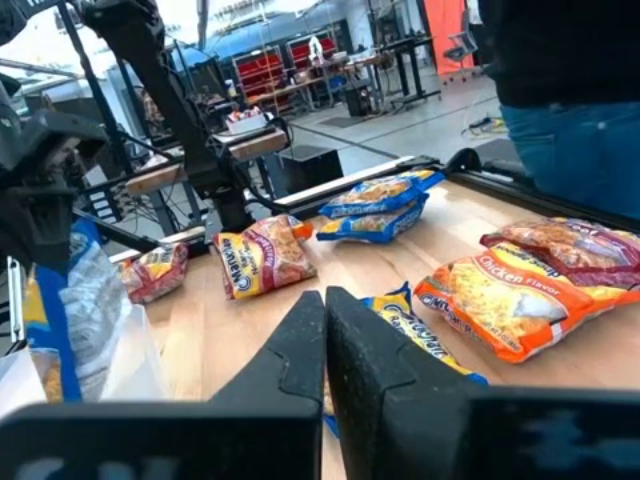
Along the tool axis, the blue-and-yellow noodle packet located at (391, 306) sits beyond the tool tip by 24 centimeters.
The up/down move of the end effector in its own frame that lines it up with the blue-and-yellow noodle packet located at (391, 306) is 13 centimeters down.
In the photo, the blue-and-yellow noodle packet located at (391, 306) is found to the right of the gripper.
